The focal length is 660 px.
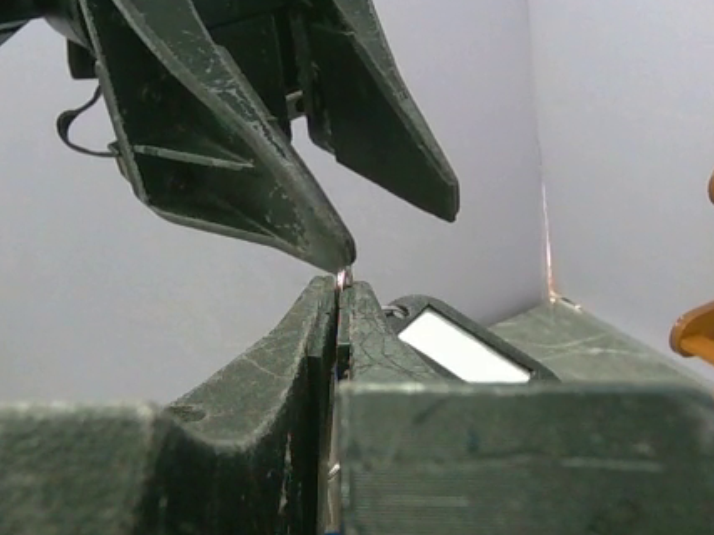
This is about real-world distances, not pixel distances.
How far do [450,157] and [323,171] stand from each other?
18.3 cm

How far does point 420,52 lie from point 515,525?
2.724 ft

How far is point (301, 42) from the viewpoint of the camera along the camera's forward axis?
0.682 ft

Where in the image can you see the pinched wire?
(346,275)

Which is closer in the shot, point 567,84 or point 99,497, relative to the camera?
point 99,497

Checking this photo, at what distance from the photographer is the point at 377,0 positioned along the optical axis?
0.763m

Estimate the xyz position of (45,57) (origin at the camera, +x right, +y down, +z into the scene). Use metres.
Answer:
(-0.312, -0.210, 0.644)

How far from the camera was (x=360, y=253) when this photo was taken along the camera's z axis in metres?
0.864

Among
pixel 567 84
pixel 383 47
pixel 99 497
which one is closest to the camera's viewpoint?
pixel 99 497

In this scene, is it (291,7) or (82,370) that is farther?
(82,370)

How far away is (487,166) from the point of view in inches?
35.61

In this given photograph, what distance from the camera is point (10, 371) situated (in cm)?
73.4

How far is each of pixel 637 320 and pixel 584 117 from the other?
27.5cm

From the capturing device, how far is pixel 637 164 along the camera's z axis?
30.45 inches

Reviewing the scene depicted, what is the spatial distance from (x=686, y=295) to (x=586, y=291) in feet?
0.609

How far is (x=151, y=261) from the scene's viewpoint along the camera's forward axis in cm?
75.5

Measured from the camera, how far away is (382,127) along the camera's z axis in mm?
193

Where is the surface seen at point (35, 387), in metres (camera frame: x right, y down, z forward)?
(-0.360, 0.133, 0.751)
